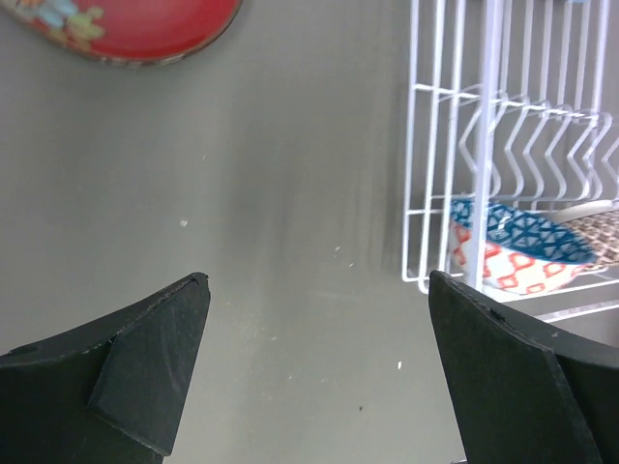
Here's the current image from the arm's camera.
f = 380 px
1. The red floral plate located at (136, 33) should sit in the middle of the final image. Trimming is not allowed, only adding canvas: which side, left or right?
left
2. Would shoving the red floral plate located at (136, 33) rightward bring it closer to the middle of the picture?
yes
